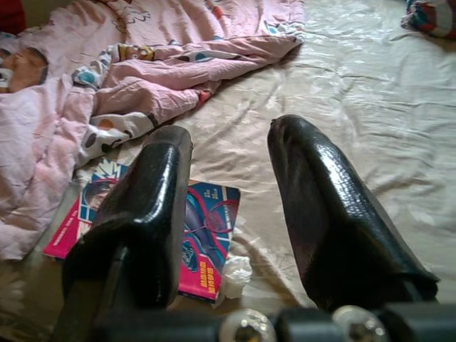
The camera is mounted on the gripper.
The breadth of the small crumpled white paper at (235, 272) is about 3.1 centimetres.
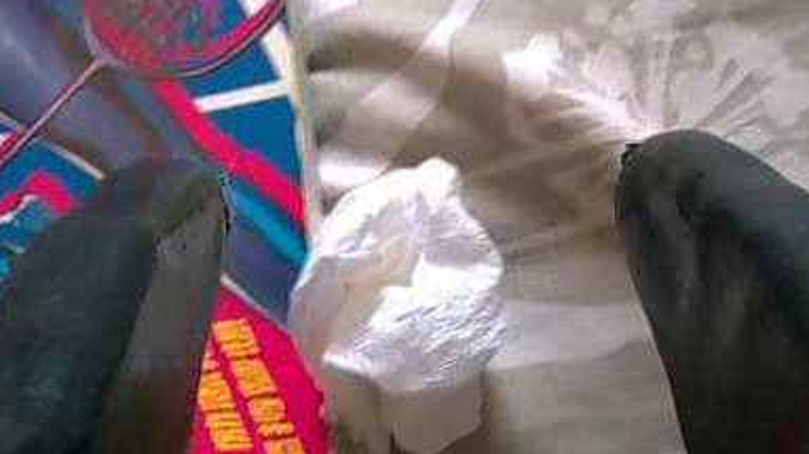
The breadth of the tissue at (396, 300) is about 3.0 centimetres.
